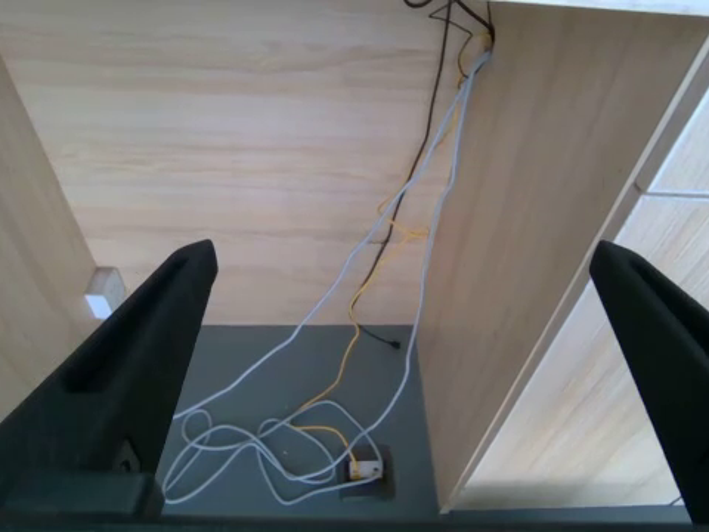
**Question:** Which of pixel (405, 427) or pixel (700, 232) is the shorter distance from the camera?
1) pixel (700, 232)
2) pixel (405, 427)
**Answer:** 1

**Question:** closest to cam between pixel (471, 71) and pixel (293, 509)?
1) pixel (293, 509)
2) pixel (471, 71)
**Answer:** 2

**Question:** Length of the straight line joining pixel (399, 475) and pixel (293, 509)?
1) 219 millimetres
2) 400 millimetres
**Answer:** 1

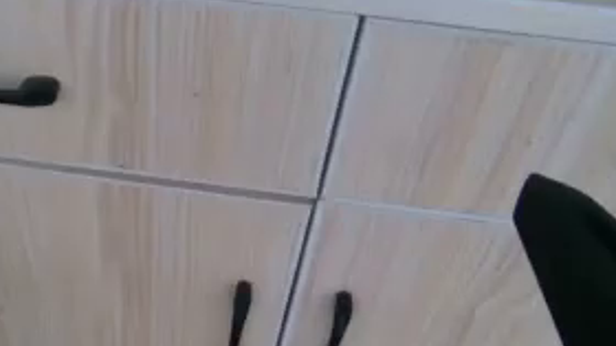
**Question:** Which of pixel (82, 137) or pixel (595, 278) is the shorter distance from the camera?
1) pixel (82, 137)
2) pixel (595, 278)
**Answer:** 2

**Question:** closest to cam between pixel (29, 170) and pixel (306, 265)?
1) pixel (306, 265)
2) pixel (29, 170)
**Answer:** 2

**Question:** Length of the straight line joining pixel (29, 170) and pixel (82, 137)?
1) 29 millimetres
2) 51 millimetres
**Answer:** 2

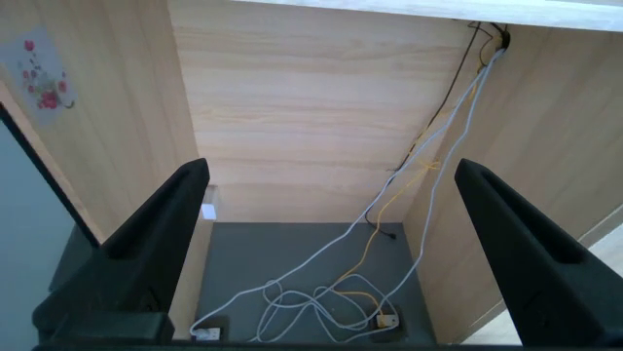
**Question:** Which of pixel (525, 52) or pixel (494, 331) is the shorter distance from the camera?
1) pixel (494, 331)
2) pixel (525, 52)
**Answer:** 2

**Question:** closest to cam between pixel (415, 323) and pixel (357, 49)?
1) pixel (415, 323)
2) pixel (357, 49)
**Answer:** 2

**Question:** Length of the straight line joining pixel (494, 331) and pixel (69, 260)?
1) 396 millimetres
2) 704 millimetres
3) 1251 millimetres
**Answer:** 3

